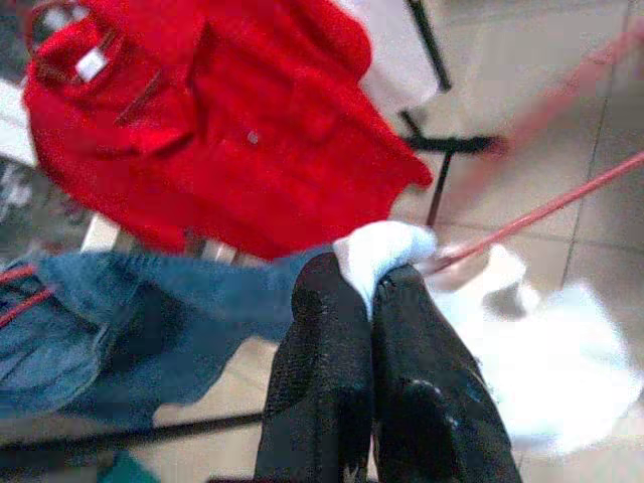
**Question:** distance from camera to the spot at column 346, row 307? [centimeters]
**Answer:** About 6.9 centimeters

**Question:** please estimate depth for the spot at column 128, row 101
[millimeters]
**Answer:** About 424 millimeters

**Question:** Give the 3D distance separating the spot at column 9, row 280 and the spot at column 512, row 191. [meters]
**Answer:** About 0.831 meters

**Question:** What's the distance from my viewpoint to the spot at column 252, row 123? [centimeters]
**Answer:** About 50.0 centimeters

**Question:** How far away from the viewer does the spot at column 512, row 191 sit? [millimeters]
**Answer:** About 840 millimeters

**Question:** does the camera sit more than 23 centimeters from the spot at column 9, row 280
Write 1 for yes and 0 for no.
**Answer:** 1

